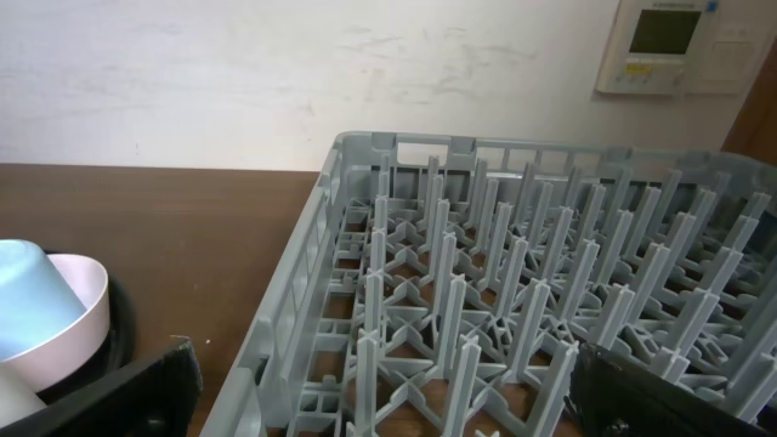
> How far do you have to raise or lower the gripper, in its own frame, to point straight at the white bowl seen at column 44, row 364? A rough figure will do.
down by 126 millimetres
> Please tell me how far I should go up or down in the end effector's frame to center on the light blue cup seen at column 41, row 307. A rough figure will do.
down by 93 millimetres
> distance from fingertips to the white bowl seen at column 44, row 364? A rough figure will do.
287 millimetres
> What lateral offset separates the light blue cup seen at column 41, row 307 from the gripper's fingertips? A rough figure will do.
left by 231 millimetres
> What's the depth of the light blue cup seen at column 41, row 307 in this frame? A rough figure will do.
261 millimetres
